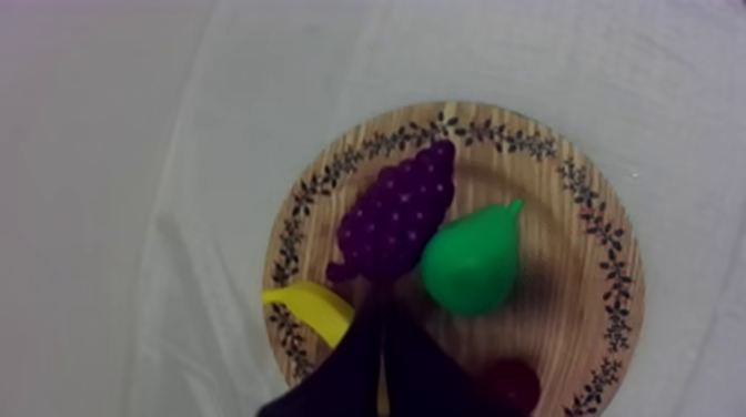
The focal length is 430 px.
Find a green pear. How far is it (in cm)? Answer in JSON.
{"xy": [470, 256], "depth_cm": 29.9}
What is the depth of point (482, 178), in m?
0.334
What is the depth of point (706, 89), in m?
0.270
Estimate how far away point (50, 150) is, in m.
0.317
